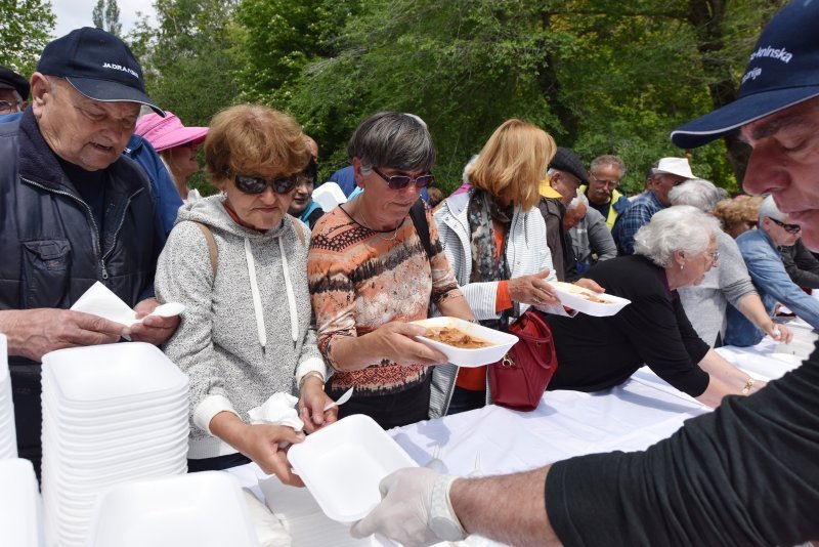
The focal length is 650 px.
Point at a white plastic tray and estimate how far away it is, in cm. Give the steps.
Pixel: (347, 465)
Endpoints: (306, 486), (396, 443)
Apparent span = √((396 - 306)² + (486 - 443)²) = 100 px
Real span ≈ 17.5 cm
Depth = focal length × real span / apparent span = 650 × 17.5 / 100 = 113.8 cm
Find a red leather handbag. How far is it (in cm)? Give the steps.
Pixel: (524, 365)
Endpoints: (511, 408), (541, 313)
Apparent span = √((541 - 511)² + (408 - 313)²) = 100 px
Real span ≈ 27.3 cm
Depth = focal length × real span / apparent span = 650 × 27.3 / 100 = 177.4 cm
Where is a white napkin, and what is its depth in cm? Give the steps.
Pixel: (105, 305)
Endpoints: (81, 296), (141, 320)
Apparent span = √((141 - 81)² + (320 - 296)²) = 65 px
Real span ≈ 11.7 cm
Depth = focal length × real span / apparent span = 650 × 11.7 / 65 = 117.0 cm
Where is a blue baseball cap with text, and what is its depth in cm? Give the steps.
Pixel: (96, 67)
Endpoints: (48, 44), (164, 112)
Apparent span = √((164 - 48)² + (112 - 44)²) = 134 px
Real span ≈ 26.1 cm
Depth = focal length × real span / apparent span = 650 × 26.1 / 134 = 126.6 cm
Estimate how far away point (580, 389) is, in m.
1.997
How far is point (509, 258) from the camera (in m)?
1.995
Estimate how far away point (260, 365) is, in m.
1.302
